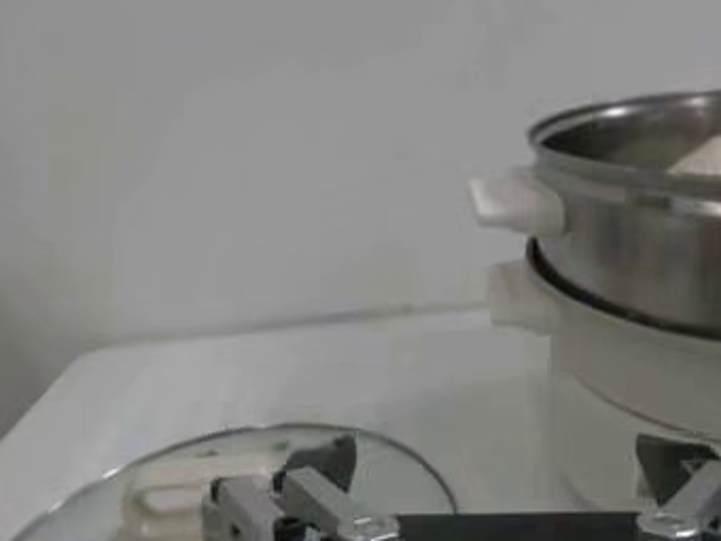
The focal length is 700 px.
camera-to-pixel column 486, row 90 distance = 65 centimetres
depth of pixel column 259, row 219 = 70 centimetres
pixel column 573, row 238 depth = 34 centimetres
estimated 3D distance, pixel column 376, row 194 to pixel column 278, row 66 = 15 centimetres
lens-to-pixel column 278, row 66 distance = 65 centimetres
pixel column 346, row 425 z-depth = 54 centimetres
